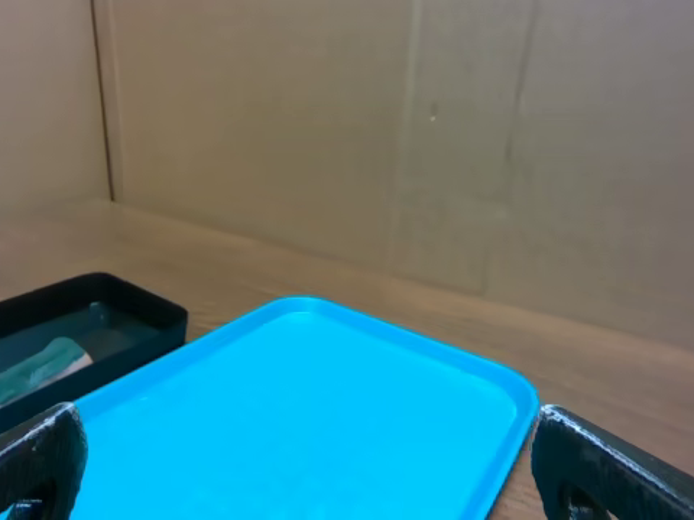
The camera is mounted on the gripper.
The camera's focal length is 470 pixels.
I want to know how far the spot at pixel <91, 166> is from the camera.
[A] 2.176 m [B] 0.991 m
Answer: [B]
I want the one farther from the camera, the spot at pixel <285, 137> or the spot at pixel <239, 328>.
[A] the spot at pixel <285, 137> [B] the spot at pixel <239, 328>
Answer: [A]
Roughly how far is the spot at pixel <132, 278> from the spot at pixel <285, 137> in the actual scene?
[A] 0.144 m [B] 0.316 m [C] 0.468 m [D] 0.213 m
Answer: [B]
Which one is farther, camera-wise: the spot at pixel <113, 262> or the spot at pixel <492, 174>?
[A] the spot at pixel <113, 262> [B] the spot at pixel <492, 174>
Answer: [A]
